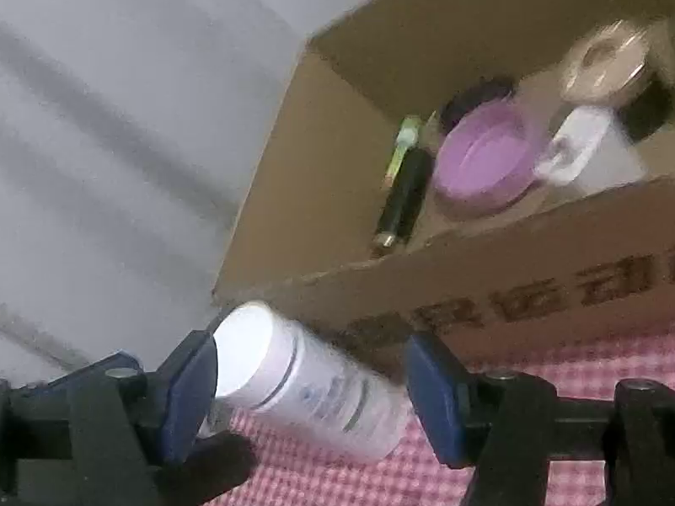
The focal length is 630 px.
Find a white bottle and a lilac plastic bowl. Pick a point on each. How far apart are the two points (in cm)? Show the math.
White bottle: at (282, 375), depth: about 27.9 cm
Lilac plastic bowl: at (488, 155), depth: about 39.1 cm
Offset in the image plane: about 16.5 cm
Depth offset = 39.1 - 27.9 = 11.2 cm
Total distance = sqrt(offset in the image plane^2 + depth offset^2) = sqrt(16.5^2 + 11.2^2) = 19.9 cm
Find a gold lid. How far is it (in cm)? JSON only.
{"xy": [605, 71], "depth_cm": 30.3}
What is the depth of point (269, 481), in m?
0.370
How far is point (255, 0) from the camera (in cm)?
158.5
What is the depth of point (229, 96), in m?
1.468
